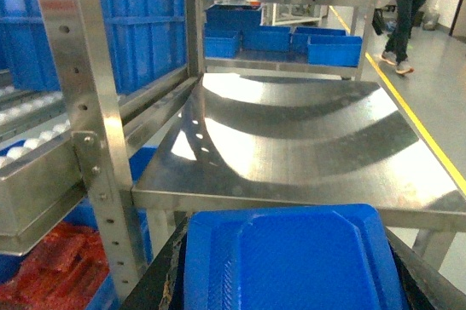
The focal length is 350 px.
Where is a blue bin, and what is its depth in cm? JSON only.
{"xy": [299, 276], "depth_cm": 7.1}
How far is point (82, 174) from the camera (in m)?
0.507
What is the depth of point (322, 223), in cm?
7.9
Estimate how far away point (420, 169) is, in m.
0.638
